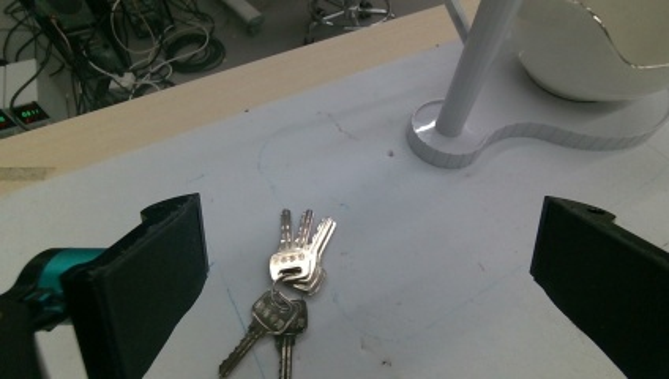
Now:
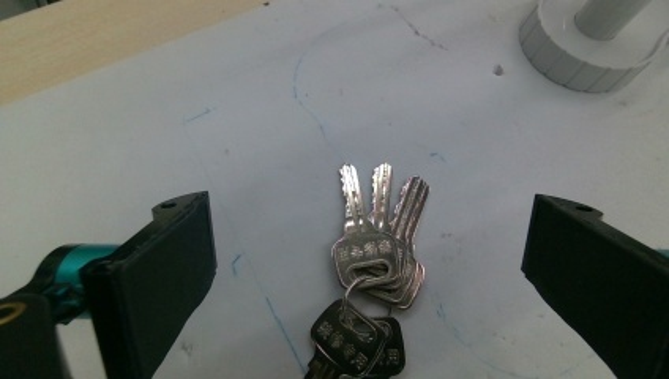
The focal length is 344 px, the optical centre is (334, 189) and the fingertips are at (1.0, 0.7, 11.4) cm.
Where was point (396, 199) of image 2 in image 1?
[314, 230]
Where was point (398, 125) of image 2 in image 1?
[321, 186]
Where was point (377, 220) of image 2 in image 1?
[300, 242]
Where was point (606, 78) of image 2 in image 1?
[452, 160]
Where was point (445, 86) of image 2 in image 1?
[355, 162]
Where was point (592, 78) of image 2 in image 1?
[444, 159]
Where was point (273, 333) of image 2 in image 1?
[229, 309]
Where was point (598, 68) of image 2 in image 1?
[445, 154]
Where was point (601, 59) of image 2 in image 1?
[449, 148]
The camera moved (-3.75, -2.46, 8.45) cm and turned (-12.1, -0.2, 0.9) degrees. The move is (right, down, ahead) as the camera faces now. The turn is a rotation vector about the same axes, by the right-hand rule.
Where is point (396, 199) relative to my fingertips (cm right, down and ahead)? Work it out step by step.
Match in image 1: (314, 230)
Lens distortion: small
Without the rotation = (314, 230) rotated by (12.1, 0.2, -0.9) degrees = (315, 157)
Disparity in x = 315 - 396 = -81 px
Pixels from centre = 315 - 334 = -19 px
Depth = (focal length * move right - pixels from centre * move ahead) / disparity = (344 * (-3.75) - (-19) * 8.45) / (-81) = (-1290 - (-160.55)) / (-81) = -1129.45 / (-81) = 13.9 cm
Right of the camera = (x - centre x) * depth / focal length = (396 - 334) * 13.9 / 344 = 2.5 cm
Down from the camera = (y - centre y) * depth / focal length = (199 - 189) * 13.9 / 344 = 0.4 cm
Offset = (right, down, depth) - fingertips = (2.5, 0.4, 13.9) - (1.0, 0.7, 11.4) = (1.5, -0.3, 2.5) cm
Between the fingers? no
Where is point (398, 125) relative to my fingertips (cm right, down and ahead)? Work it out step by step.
Match in image 1: (321, 186)
Lens distortion: small
Without the rotation = (321, 186) rotated by (12.1, 0.2, -0.9) degrees = (321, 112)
Disparity in x = 321 - 398 = -77 px
Pixels from centre = 321 - 334 = -13 px
Depth = (focal length * move right - pixels from centre * move ahead) / disparity = (344 * (-3.75) - (-13) * 8.45) / (-77) = (-1290 - (-109.85)) / (-77) = -1180.15 / (-77) = 15.3 cm
Right of the camera = (x - centre x) * depth / focal length = (398 - 334) * 15.3 / 344 = 2.8 cm
Down from the camera = (y - centre y) * depth / focal length = (125 - 189) * 15.3 / 344 = -2.8 cm
Offset = (right, down, depth) - fingertips = (2.8, -2.8, 15.3) - (1.0, 0.7, 11.4) = (1.8, -3.5, 3.9) cm
Between the fingers? no
